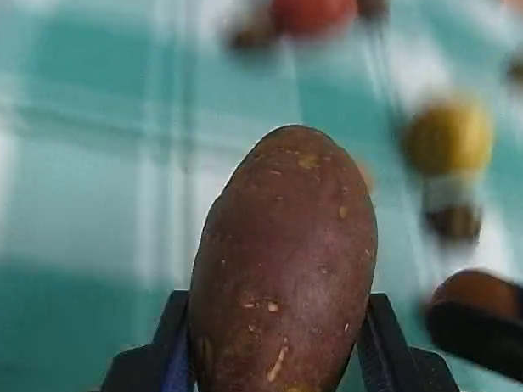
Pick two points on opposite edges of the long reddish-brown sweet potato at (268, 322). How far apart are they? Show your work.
Physical size ≈ 3.4 cm
Edges: (189, 302), (352, 344)
Size in the image = sqrt((352 - 189)^2 + (344 - 302)^2) = 168 px
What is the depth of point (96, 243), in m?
0.238
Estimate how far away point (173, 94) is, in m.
0.309
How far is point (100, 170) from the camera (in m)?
0.261
